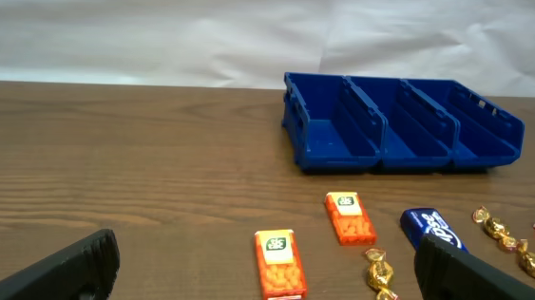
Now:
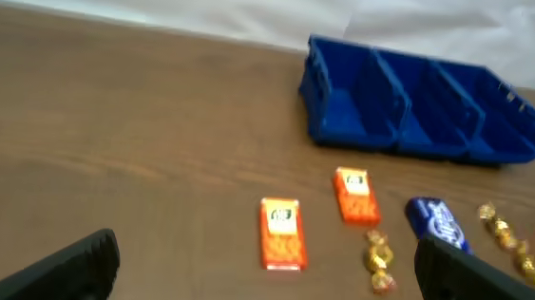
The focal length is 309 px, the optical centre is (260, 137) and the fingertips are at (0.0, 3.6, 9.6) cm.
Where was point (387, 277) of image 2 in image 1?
[390, 293]
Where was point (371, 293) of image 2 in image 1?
out of view
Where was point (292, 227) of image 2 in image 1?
[288, 255]
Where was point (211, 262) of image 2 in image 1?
out of view
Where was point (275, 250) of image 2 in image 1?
[274, 281]
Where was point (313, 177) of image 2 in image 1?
[304, 204]
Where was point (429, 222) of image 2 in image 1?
[425, 232]
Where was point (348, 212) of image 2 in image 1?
[343, 233]
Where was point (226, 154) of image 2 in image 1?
[216, 193]
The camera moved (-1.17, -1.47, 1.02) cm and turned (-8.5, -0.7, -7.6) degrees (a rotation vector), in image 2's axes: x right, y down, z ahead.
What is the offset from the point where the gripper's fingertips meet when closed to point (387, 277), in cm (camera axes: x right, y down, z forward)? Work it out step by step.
In image 1: (390, 293)
Lens distortion: small
Without the rotation = (390, 293) rotated by (8.5, 0.7, 7.6) degrees = (368, 255)
Shift in y = 255 - 277 = -22 px
Pixels from centre = 255 - 137 = 118 px
Depth = (focal length * move down - pixels from centre * move ahead) / shift = (309 * (-1.47) - 118 * 1.02) / (-22) = (-454.23 - 120.36) / (-22) = -574.59 / (-22) = 26.1 cm
Right of the camera: about 10.8 cm
Down from the camera: about 12.0 cm
Offset = (right, down, depth) - fingertips = (10.8, 12.0, 26.1) - (0.0, 3.6, 9.6) = (10.8, 8.4, 16.5) cm
Between the fingers? no
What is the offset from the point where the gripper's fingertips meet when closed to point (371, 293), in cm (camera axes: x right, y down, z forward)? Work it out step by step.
In image 1: out of view, so can't triangulate
Depth: about 25.5 cm
Right of the camera = (x - centre x) * depth / focal length = (371 - 260) * 25.5 / 309 = 9.2 cm
Down from the camera = (y - centre y) * depth / focal length = (293 - 137) * 25.5 / 309 = 12.9 cm
Offset = (right, down, depth) - fingertips = (9.2, 12.9, 25.5) - (0.0, 3.6, 9.6) = (9.2, 9.3, 15.9) cm
Between the fingers? no
